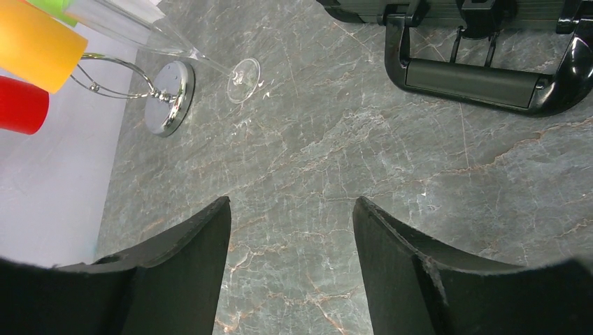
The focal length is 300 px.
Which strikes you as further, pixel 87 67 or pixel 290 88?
pixel 87 67

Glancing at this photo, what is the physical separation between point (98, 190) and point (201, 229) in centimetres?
77.4

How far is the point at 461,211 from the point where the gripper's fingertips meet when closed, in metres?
0.14

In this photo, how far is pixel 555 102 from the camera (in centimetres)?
18.0

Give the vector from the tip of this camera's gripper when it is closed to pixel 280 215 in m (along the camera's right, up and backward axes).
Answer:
(-0.014, -0.034, -0.181)

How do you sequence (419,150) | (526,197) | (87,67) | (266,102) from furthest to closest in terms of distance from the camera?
1. (87,67)
2. (266,102)
3. (419,150)
4. (526,197)

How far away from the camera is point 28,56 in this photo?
317 mm

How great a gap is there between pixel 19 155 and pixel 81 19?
0.54 metres

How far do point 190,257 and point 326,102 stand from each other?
0.857 ft

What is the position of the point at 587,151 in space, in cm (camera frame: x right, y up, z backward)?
(17.7, 1.1, -18.1)

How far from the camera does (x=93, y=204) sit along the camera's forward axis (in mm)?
739

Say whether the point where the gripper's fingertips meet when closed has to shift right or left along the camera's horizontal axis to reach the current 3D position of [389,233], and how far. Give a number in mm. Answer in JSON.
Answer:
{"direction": "right", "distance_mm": 31}

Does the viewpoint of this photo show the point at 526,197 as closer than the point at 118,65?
Yes

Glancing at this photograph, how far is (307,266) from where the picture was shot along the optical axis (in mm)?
293

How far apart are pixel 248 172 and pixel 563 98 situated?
30.2 cm

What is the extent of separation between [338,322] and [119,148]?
2.164 feet

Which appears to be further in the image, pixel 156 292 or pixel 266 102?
pixel 266 102

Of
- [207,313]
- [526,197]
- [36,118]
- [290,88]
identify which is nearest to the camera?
[207,313]

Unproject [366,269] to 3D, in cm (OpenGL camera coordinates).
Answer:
(2.9, -4.1, -12.3)

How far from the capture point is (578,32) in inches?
6.50

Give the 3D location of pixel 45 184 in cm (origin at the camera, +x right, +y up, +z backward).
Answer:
(-56.0, -3.6, -67.1)

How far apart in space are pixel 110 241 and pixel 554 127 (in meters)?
0.72

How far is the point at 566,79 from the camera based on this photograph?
172 millimetres

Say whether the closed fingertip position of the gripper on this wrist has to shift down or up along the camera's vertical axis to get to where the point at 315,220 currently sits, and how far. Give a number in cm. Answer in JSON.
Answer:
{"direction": "down", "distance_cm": 3.5}

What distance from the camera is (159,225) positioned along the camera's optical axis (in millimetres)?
500

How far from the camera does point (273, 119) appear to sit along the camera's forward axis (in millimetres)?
372

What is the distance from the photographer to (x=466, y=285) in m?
0.05
